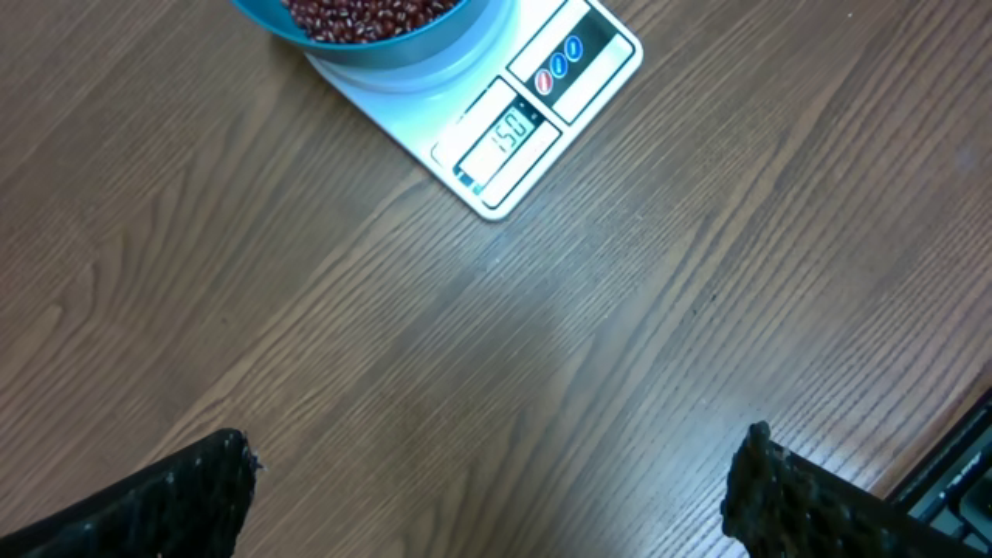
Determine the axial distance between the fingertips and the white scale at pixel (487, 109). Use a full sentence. The forward distance from the fingertips along the tool axis to the white scale at pixel (487, 109) is 26.5 centimeters.
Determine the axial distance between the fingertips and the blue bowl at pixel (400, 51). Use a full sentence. The forward distance from the fingertips along the tool axis to the blue bowl at pixel (400, 51) is 21.9 centimeters.
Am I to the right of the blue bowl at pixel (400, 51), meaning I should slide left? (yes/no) Yes
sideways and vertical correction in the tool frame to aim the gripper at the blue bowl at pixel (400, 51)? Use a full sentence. To line the gripper up with the blue bowl at pixel (400, 51) in its own frame, it should move 5.1 centimeters to the left and 6.4 centimeters up.
